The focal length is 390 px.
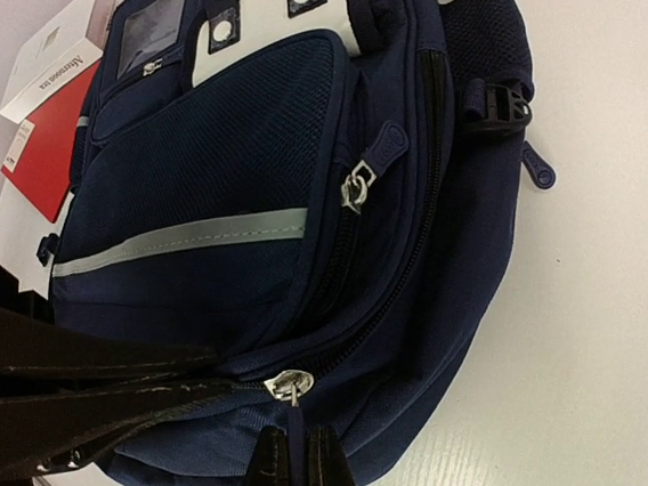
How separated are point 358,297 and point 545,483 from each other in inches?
6.49

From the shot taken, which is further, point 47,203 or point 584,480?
point 47,203

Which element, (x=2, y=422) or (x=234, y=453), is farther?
(x=234, y=453)

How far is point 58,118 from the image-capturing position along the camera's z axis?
0.437 metres

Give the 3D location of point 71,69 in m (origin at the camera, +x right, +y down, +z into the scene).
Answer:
(-0.340, -0.236, 0.420)

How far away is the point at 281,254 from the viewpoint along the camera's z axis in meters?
0.126

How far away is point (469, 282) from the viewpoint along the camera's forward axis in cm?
14.5

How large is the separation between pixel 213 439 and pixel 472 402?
0.451 ft

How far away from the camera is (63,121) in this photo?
0.431 m

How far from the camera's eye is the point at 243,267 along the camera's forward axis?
0.431 ft

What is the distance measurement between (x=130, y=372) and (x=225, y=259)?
0.177ft

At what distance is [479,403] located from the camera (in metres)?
0.190

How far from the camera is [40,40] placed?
45.4 cm

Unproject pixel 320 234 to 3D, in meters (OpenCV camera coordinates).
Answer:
(-0.001, -0.003, 0.120)

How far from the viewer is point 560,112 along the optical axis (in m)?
0.208

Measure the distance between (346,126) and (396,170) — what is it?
24 millimetres

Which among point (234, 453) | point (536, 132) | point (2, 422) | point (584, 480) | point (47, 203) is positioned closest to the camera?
point (2, 422)

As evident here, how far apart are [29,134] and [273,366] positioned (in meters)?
0.591

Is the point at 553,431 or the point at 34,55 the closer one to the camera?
the point at 553,431

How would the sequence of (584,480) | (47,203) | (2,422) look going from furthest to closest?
1. (47,203)
2. (584,480)
3. (2,422)

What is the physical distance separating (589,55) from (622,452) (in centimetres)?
24.8

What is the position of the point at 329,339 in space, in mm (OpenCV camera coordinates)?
(2, 27, 110)

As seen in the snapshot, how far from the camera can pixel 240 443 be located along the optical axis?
0.124m
